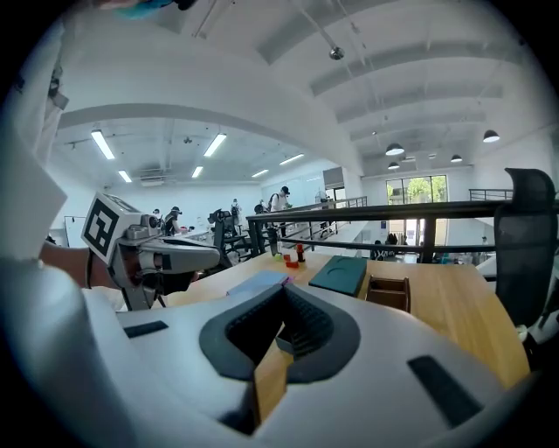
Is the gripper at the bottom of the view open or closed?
The gripper looks partly open, with a gap between its dark fingers.
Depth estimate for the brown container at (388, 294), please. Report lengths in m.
0.24 metres
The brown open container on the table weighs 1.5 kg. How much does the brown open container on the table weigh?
1.5 kg
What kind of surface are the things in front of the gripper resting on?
They are resting on a light wooden tabletop.
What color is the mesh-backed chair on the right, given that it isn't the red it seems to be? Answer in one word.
Black
